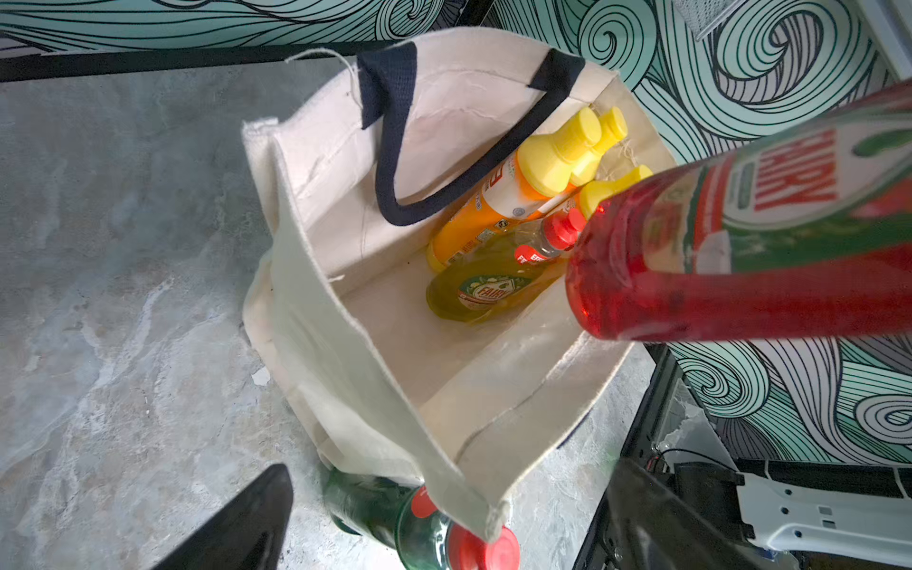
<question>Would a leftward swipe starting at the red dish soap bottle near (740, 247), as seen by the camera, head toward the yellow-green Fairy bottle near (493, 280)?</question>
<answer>Yes.</answer>
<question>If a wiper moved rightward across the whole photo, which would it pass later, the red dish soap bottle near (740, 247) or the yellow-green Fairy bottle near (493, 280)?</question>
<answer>The red dish soap bottle.</answer>
